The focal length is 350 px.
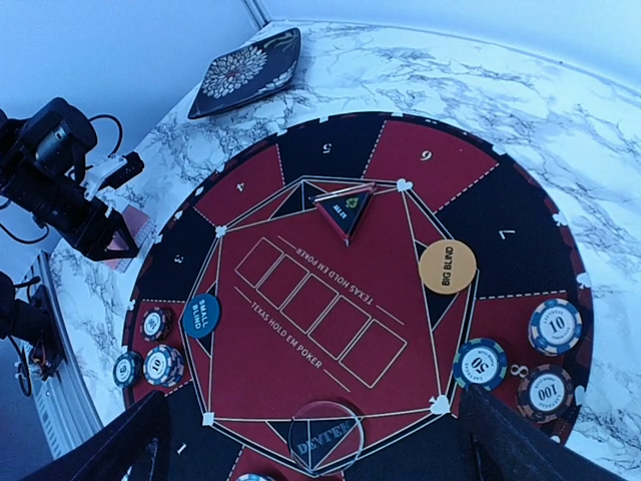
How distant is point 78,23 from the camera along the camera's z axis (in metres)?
0.449

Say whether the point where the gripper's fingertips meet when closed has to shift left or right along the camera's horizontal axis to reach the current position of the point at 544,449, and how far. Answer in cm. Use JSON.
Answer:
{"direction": "right", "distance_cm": 5.0}

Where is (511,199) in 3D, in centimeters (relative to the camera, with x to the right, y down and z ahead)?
(18.1, -3.4, 27.8)

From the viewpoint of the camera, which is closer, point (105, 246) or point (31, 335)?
point (105, 246)

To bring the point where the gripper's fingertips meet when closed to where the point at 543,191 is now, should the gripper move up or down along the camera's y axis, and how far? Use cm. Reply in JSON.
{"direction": "up", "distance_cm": 9.4}

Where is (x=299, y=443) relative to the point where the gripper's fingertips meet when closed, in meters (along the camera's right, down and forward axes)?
(-0.011, 0.111, 0.148)

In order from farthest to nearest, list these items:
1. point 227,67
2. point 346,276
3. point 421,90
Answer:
point 227,67, point 421,90, point 346,276

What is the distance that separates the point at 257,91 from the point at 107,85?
1.076 feet

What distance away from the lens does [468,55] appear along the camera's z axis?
1.296 ft

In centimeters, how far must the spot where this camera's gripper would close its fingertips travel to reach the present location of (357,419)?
17.1

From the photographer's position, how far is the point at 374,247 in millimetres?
308

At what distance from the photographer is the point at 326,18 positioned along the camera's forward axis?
0.592 metres

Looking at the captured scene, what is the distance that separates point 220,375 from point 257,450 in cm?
8.0

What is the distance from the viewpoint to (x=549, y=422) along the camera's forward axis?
0.598ft

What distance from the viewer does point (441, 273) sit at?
0.269 m

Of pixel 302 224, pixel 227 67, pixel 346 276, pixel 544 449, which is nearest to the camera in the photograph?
pixel 544 449

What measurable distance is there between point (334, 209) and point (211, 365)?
19.3 cm

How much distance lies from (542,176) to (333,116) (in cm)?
25.8

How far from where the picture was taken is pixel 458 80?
1.240 ft

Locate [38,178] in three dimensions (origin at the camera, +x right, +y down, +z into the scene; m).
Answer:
(-0.297, -0.064, 0.290)

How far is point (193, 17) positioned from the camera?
23.86 inches

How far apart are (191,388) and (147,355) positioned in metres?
0.060

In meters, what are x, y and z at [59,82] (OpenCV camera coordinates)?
(-0.473, -0.290, 0.481)

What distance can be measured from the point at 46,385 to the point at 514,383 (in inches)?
23.55

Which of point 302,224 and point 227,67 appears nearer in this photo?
point 302,224

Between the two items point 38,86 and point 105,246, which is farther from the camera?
point 38,86

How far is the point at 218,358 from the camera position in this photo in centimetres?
30.9
